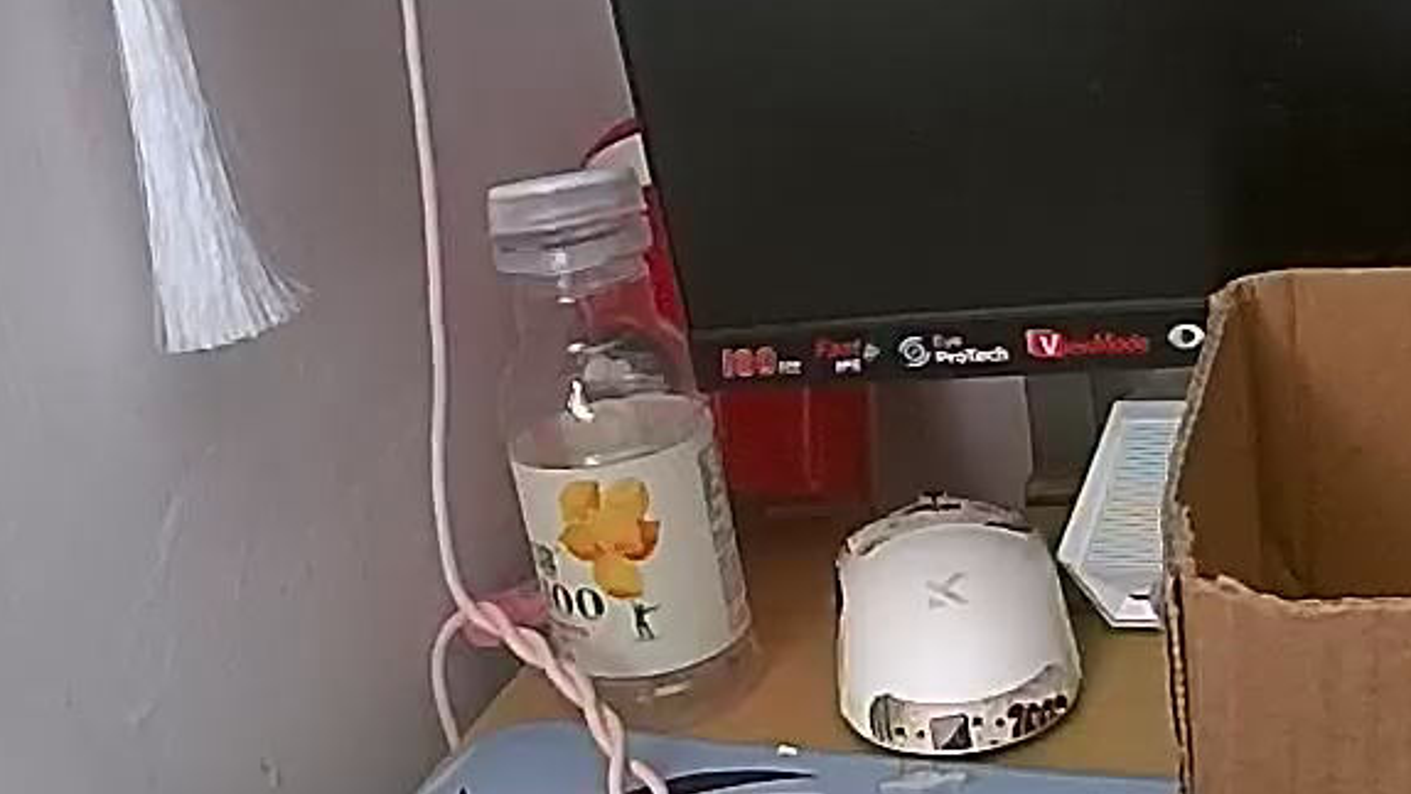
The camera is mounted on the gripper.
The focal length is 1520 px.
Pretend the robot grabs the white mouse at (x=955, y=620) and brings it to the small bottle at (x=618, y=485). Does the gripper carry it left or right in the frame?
Left
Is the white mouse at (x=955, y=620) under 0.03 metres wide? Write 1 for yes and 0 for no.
0
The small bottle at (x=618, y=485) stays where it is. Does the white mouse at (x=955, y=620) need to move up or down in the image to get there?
Up
